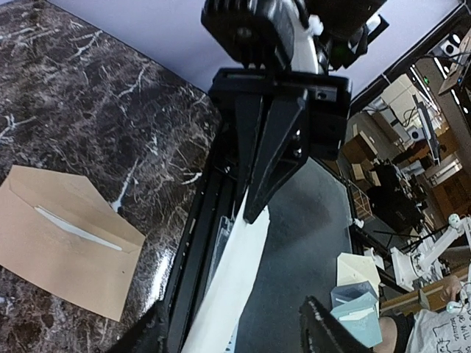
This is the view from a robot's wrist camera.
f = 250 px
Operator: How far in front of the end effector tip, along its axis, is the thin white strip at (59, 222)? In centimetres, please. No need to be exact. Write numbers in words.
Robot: sixteen centimetres
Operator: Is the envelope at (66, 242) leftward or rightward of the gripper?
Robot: left
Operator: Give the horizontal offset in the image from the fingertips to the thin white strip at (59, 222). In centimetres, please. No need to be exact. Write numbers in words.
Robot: twenty-two centimetres to the left
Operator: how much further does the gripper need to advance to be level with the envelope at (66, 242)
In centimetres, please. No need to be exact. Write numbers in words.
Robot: fifteen centimetres
